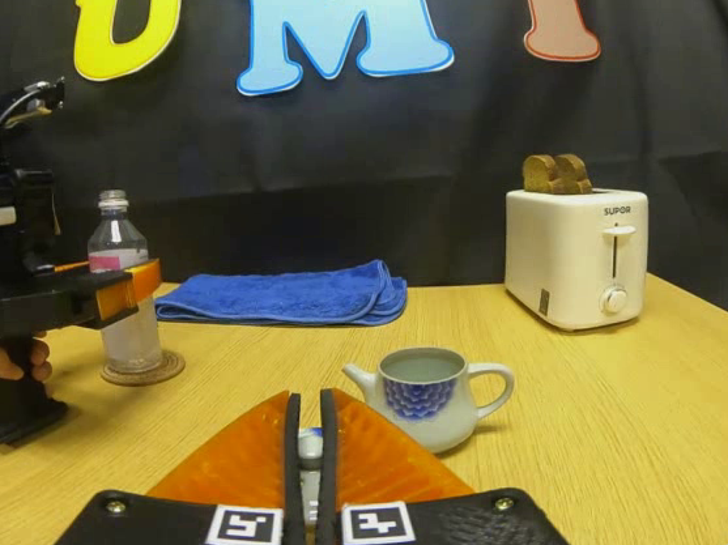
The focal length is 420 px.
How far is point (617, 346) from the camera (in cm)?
31.3
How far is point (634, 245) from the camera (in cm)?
34.2
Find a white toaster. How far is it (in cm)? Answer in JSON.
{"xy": [573, 231], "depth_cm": 36.7}
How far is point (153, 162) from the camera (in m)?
0.721
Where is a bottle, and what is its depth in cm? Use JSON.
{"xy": [114, 245], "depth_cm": 35.0}
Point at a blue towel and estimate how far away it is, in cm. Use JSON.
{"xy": [352, 297], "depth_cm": 52.4}
